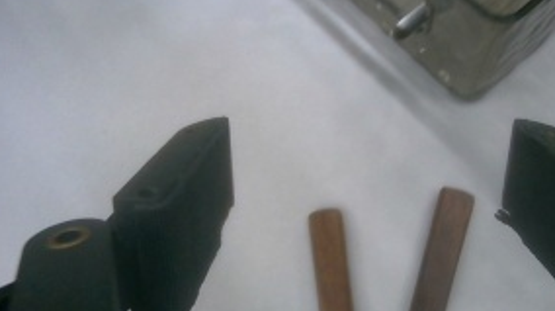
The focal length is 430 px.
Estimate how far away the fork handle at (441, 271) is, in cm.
18.2
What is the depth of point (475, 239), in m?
0.199
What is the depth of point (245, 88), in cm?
24.5
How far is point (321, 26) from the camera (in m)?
0.256
